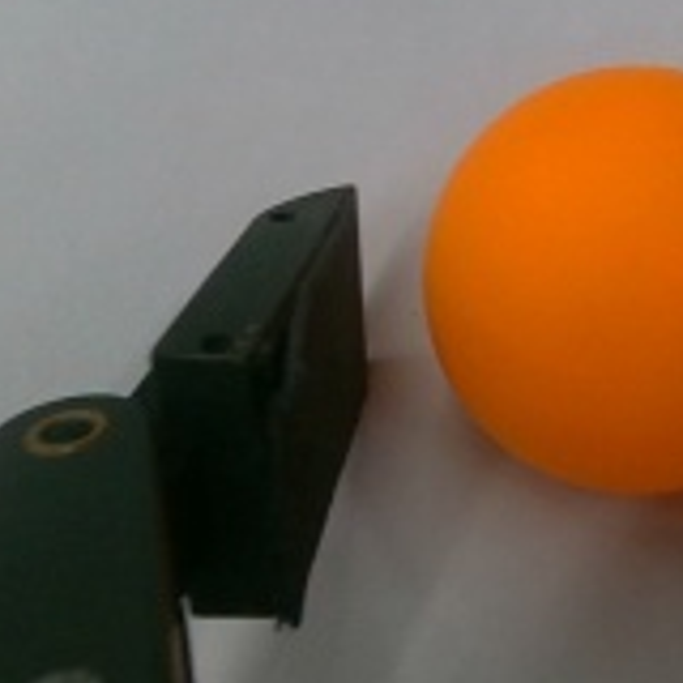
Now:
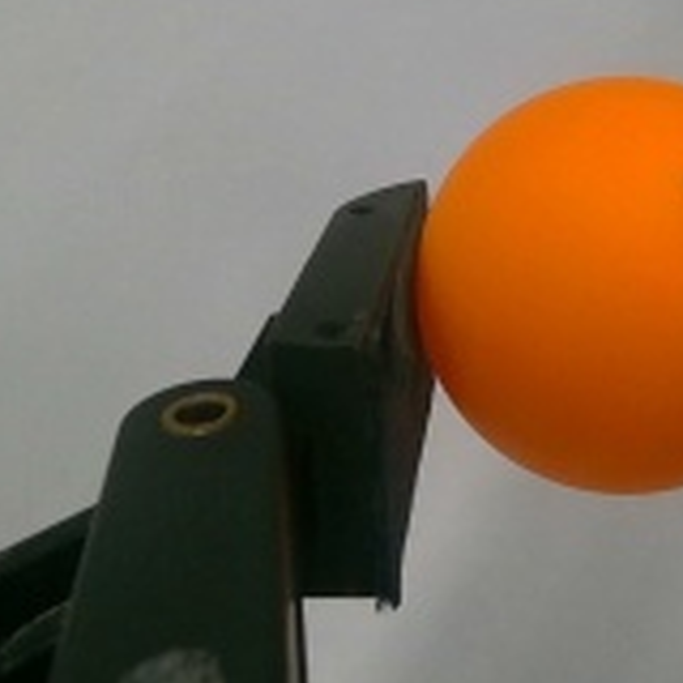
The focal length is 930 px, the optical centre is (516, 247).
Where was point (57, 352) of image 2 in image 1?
out of view
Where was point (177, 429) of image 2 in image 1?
on the gripper
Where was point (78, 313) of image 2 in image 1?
out of view
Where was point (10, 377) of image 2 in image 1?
out of view
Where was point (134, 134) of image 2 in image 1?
out of view
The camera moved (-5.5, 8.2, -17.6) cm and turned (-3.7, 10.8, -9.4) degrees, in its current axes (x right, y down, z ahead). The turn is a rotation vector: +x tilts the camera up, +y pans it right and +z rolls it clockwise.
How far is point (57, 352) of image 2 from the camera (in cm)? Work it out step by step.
Match in image 1: out of view, so can't triangulate
Estimated depth ≈ 20.4 cm
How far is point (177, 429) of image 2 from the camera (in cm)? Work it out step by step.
Match in image 1: it moves with the camera, so can't triangulate
Estimated depth ≈ 7.1 cm
